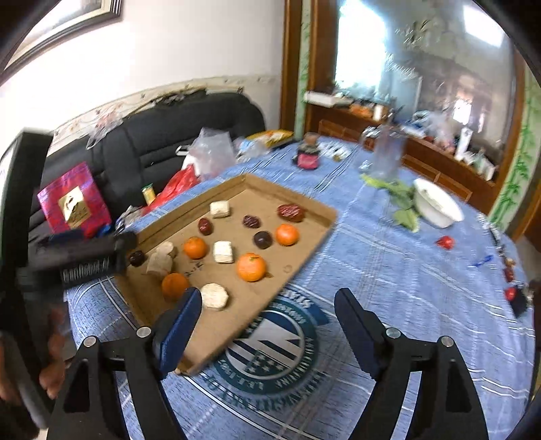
1. How far back from the lens is the surface at (195, 107)?
(a) 510 mm (b) 996 mm
b
2. distance from the surface at (341, 134) to the surface at (163, 156)?
(a) 6920 mm (b) 3640 mm (c) 1008 mm (d) 1915 mm
c
3. whether the surface at (165, 208) is farther from the viewer than the surface at (341, 134)
(a) No (b) Yes
a
